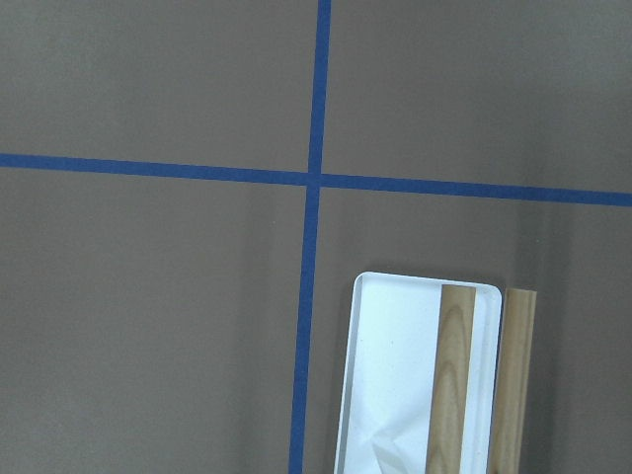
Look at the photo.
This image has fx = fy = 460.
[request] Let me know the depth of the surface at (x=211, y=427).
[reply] ~33.5 centimetres.
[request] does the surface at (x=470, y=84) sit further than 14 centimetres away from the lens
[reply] Yes.
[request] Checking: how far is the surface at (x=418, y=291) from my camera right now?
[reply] ~33.7 centimetres.
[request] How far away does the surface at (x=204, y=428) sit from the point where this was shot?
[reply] ~33.5 centimetres.
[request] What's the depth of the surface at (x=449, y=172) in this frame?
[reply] ~34.2 centimetres.
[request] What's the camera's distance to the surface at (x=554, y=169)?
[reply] ~34.2 centimetres.
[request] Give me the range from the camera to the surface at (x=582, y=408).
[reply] ~33.4 centimetres.
